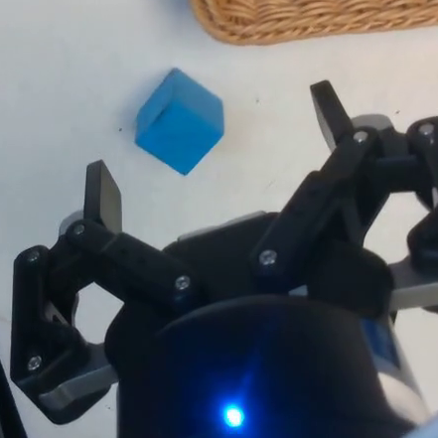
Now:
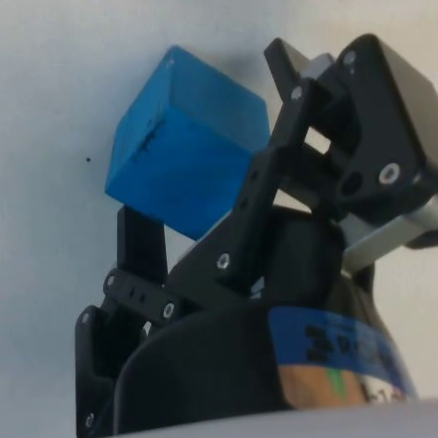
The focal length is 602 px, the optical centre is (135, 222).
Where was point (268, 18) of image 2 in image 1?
[226, 57]
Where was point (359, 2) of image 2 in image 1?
[273, 52]
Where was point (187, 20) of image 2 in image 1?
[183, 54]
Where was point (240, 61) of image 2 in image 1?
[211, 78]
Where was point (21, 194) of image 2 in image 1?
[77, 148]
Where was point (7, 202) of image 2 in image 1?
[67, 153]
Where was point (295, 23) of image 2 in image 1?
[240, 60]
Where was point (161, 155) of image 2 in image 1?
[167, 123]
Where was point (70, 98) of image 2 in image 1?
[114, 92]
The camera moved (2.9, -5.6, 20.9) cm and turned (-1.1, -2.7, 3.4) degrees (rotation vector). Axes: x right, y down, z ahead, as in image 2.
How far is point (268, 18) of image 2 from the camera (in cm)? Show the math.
In image 1: (226, 57)
Lens distortion: small
Without the rotation = (226, 57) rotated by (1.1, 2.7, -3.4) degrees = (245, 37)
Disparity in x = 245 − 268 = -23 px
Pixels from centre = 245 − 135 = 110 px
Depth = (focal length × move right − pixels from centre × move ahead) ÷ disparity = (602 × 2.9 − 110 × 20.9) ÷ (-23) = (1745.8 − 2299) ÷ (-23) = -553.2 ÷ (-23) = 24.1 cm
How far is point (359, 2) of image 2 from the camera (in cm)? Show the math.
In image 1: (273, 52)
Lens distortion: small
Without the rotation = (273, 52) rotated by (1.1, 2.7, -3.4) degrees = (293, 28)
Disparity in x = 293 − 359 = -66 px
Pixels from centre = 293 − 135 = 158 px
Depth = (focal length × move right − pixels from centre × move ahead) ÷ disparity = (602 × 2.9 − 158 × 20.9) ÷ (-66) = (1745.8 − 3302.2) ÷ (-66) = -1556.4 ÷ (-66) = 23.6 cm
